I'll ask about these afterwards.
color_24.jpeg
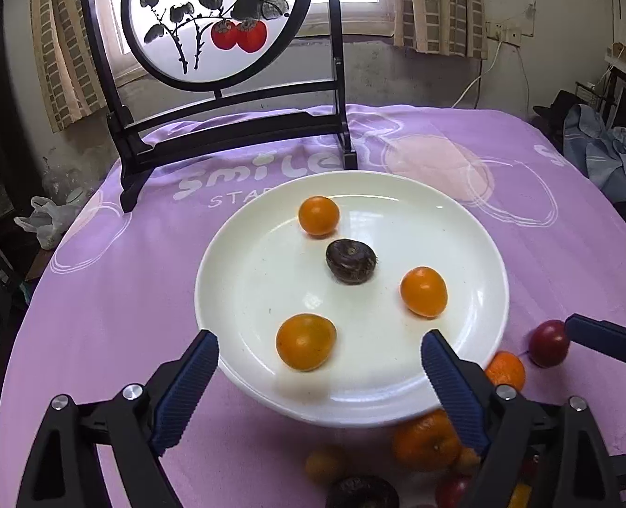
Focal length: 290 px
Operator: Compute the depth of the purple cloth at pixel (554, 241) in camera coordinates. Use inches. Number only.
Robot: 9.7
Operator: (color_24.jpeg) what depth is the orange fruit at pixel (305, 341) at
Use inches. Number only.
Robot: 6.9
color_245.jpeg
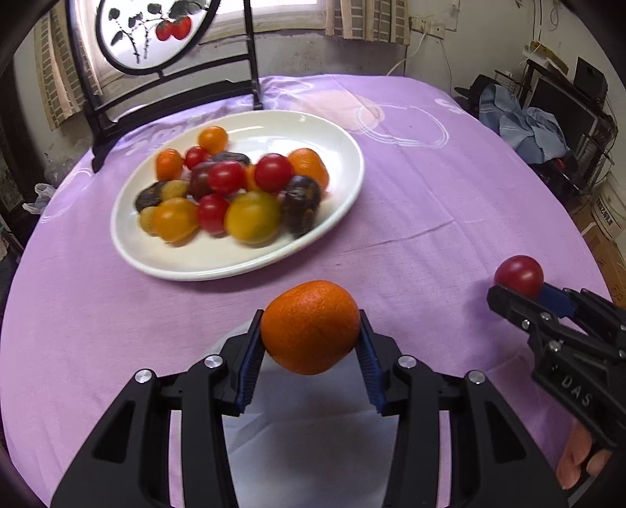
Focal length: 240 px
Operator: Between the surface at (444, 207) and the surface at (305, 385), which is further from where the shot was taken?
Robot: surface at (444, 207)
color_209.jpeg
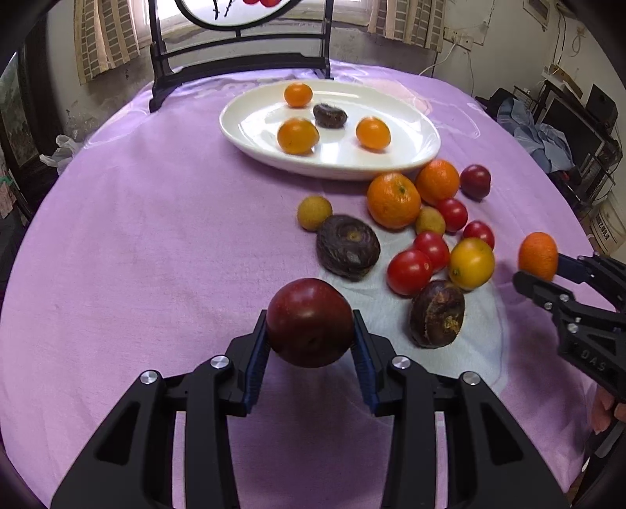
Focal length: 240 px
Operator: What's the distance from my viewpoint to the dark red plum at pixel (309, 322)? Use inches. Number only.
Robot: 3.7
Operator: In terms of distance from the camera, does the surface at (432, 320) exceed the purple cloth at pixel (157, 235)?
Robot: Nope
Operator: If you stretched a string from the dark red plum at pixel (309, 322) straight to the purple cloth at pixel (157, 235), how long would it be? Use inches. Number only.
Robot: 6.0
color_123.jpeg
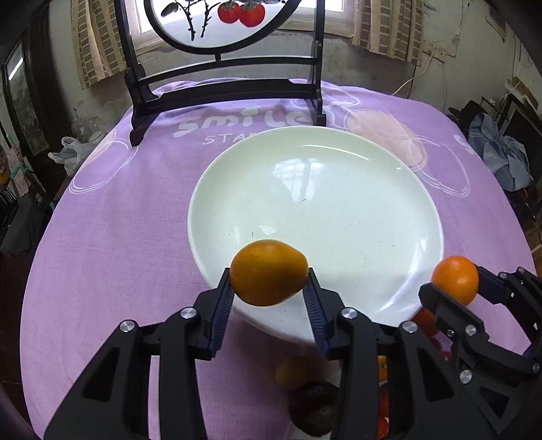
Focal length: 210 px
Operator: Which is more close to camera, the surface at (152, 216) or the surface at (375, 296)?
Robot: surface at (375, 296)
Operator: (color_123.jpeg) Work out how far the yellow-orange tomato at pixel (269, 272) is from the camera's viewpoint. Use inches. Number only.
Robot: 3.8
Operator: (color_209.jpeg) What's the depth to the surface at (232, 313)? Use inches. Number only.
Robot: 5.6
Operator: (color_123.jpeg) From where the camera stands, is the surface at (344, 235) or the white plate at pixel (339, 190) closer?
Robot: surface at (344, 235)
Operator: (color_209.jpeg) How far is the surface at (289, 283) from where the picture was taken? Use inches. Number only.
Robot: 4.2
